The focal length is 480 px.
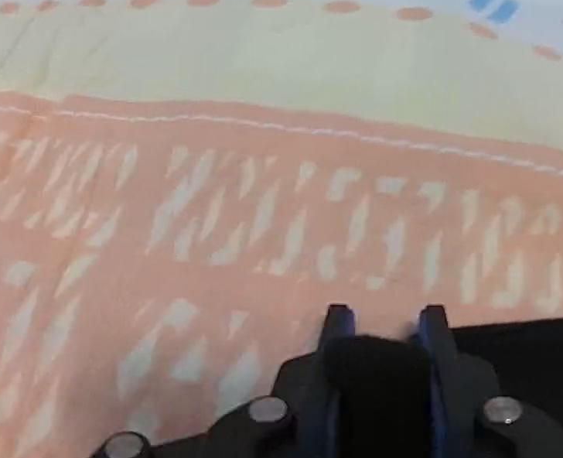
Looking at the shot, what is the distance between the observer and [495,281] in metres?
0.14

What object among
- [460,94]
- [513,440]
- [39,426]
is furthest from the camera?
[460,94]

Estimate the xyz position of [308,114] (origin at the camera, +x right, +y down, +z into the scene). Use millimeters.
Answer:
(9, -42, 173)

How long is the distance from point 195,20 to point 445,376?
0.609 ft

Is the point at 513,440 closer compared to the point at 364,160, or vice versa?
the point at 513,440

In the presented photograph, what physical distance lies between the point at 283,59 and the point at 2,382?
0.524 ft

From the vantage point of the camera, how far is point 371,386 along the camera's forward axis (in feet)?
0.35

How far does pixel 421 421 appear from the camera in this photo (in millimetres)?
100

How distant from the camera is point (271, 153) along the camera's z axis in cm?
16.5

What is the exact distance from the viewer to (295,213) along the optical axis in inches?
6.02

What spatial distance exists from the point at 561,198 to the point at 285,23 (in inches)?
5.45

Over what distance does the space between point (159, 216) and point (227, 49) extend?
8.3 centimetres

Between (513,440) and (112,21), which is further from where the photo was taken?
(112,21)

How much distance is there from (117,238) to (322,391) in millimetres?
91

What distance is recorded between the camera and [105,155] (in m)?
0.17

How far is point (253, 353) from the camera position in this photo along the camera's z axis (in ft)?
0.43

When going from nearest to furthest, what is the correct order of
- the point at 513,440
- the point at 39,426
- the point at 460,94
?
the point at 513,440 → the point at 39,426 → the point at 460,94

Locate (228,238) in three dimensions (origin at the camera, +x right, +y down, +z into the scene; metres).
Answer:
(-0.017, 0.003, 0.150)

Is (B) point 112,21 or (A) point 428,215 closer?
(A) point 428,215

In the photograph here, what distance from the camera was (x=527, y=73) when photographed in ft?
0.60

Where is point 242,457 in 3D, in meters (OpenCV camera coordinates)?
(-0.008, 0.036, 0.071)

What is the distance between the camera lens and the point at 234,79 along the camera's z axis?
183 millimetres

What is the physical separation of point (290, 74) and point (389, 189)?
0.212 feet
